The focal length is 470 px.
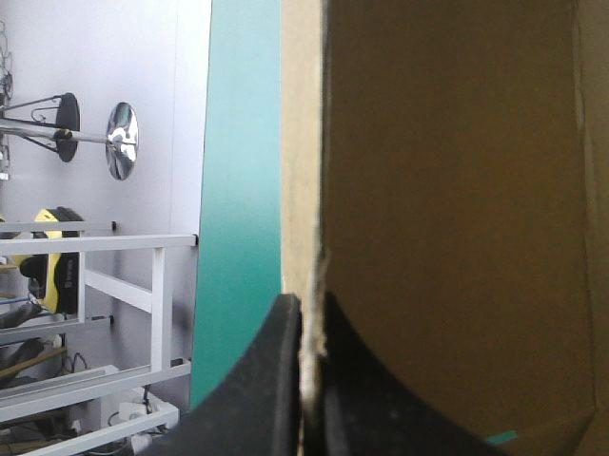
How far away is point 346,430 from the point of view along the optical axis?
63 millimetres

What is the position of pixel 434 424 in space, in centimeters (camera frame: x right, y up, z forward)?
(1.8, -3.0, 6.4)

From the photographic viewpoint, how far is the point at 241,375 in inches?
3.15

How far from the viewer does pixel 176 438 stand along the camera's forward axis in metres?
0.062

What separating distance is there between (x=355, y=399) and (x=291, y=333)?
0.97 inches

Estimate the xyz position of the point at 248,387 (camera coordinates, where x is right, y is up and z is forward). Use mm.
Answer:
(-8, -30, 76)

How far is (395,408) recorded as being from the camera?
0.226 feet

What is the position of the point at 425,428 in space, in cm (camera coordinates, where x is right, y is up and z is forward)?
(1.7, -3.0, 6.3)

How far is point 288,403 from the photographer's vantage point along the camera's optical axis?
2.84 inches

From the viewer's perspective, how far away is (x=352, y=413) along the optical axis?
68 mm

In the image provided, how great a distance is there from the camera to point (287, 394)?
0.074m

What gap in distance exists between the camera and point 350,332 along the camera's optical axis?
95 millimetres

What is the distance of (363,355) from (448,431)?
25mm

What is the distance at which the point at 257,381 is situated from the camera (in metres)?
0.078
